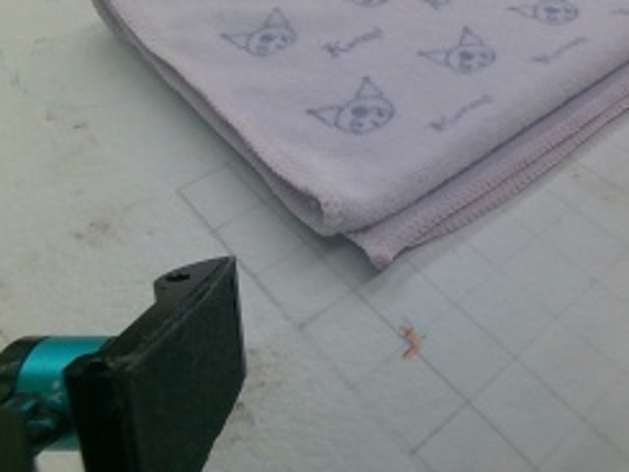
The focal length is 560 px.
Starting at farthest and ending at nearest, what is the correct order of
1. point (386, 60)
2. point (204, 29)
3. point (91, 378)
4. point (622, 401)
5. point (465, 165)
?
point (204, 29)
point (386, 60)
point (465, 165)
point (622, 401)
point (91, 378)

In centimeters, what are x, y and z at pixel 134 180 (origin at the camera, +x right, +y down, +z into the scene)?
(-6.1, -1.9, 20.5)

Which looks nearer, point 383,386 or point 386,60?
point 383,386

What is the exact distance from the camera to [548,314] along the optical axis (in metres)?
0.157

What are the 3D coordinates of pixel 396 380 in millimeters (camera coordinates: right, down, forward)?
(23, 40, 149)

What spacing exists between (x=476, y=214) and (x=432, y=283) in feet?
0.108

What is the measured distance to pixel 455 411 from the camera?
14.2 cm

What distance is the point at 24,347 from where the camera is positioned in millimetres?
86

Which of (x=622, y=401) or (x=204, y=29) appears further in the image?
(x=204, y=29)

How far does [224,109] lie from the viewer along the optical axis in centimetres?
20.4

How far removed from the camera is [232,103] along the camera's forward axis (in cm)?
20.8

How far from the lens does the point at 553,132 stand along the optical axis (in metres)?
0.200

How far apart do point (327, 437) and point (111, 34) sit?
20.9cm

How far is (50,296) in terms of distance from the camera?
17.7 cm

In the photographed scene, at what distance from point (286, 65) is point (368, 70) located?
0.032 meters

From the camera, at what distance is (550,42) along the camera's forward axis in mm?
219

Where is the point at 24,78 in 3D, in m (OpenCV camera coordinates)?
(-0.115, -0.063, 0.248)

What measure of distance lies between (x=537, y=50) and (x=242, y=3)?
128mm

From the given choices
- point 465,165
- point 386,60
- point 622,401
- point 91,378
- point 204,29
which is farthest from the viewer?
point 204,29

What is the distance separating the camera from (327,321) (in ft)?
0.534

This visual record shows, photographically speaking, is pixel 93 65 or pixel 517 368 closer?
pixel 517 368

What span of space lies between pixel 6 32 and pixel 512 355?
25.5cm

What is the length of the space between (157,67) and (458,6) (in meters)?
0.129
